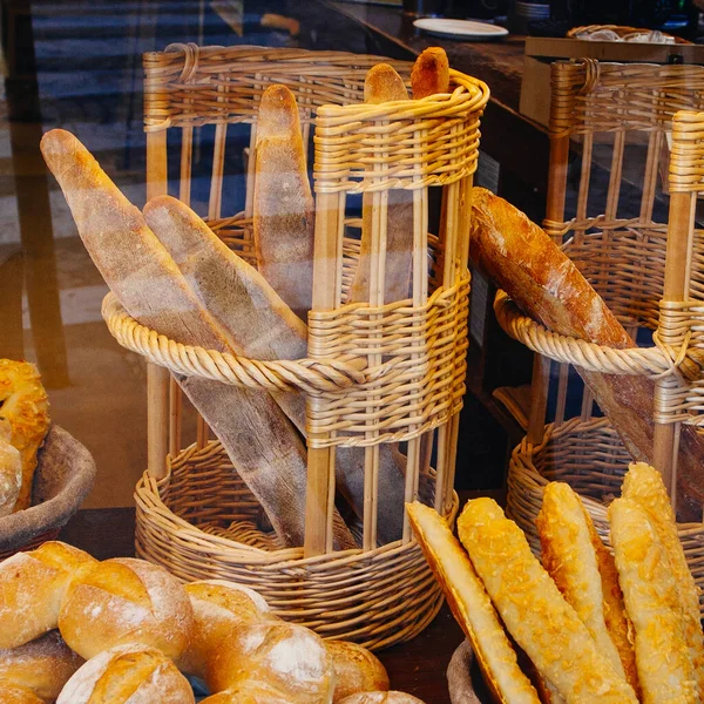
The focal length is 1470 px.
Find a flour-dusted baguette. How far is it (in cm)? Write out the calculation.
Location: (182, 324)
Opposite edges: (52, 134), (302, 542)
Span in pixels = √((302 - 52)² + (542 - 134)²) = 479 px
Actual span ≈ 44.8 cm
Distance from the camera = focal length × actual span / span in pixels = 1470 × 44.8 / 479 = 137.5 cm
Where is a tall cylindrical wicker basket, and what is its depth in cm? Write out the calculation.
Location: (347, 340)
Opposite edges: (315, 627), (329, 54)
Span in pixels = √((329 - 315)² + (627 - 54)²) = 573 px
Actual span ≈ 55.6 cm
Distance from the camera = focal length × actual span / span in pixels = 1470 × 55.6 / 573 = 142.6 cm
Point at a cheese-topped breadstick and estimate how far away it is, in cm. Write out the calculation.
Location: (575, 562)
Opposite edges: (549, 485), (631, 682)
Span in pixels = √((631 - 549)² + (682 - 485)²) = 213 px
Actual span ≈ 18.4 cm
Distance from the camera = focal length × actual span / span in pixels = 1470 × 18.4 / 213 = 127.0 cm
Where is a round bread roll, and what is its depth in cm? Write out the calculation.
Location: (126, 609)
Opposite edges: (61, 609), (191, 609)
Span in pixels = 191 - 61 = 130 px
Actual span ≈ 10.7 cm
Distance from the camera = focal length × actual span / span in pixels = 1470 × 10.7 / 130 = 121.0 cm
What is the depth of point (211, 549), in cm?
142.6
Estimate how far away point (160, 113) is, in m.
1.46
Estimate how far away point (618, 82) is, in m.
1.55
